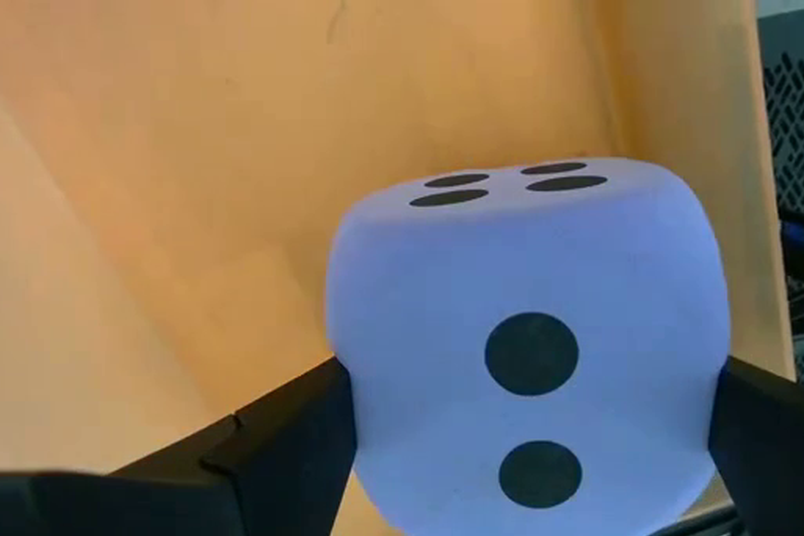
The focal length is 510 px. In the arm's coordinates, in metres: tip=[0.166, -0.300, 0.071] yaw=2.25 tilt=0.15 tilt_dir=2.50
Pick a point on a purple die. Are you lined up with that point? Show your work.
Purple die: pixel (522, 376)
Where the gripper would land: (527, 372)
Gap right in the picture ≈ -0.005 m
Gap up in the picture ≈ 0.008 m
Picture right, in the arm's axes = (cos(yaw), sin(yaw)) = (cos(2.25), sin(2.25)) = (-0.628, 0.778)
Picture up, in the arm's axes = (-sin(yaw), cos(yaw)) = (-0.778, -0.628)
Move = gap right × picture right + gap up × picture up = -0.005 × (-0.628, 0.778) + 0.008 × (-0.778, -0.628) = (-0.003, -0.009) m
Target = tip + move = (0.166, -0.300) + (-0.003, -0.009) = (0.163, -0.309) m
Length of the move = √((-0.003)² + (-0.009)²) = 0.009 m
Lined up (within 0.02 m)? 0.009 < 0.02, so yes
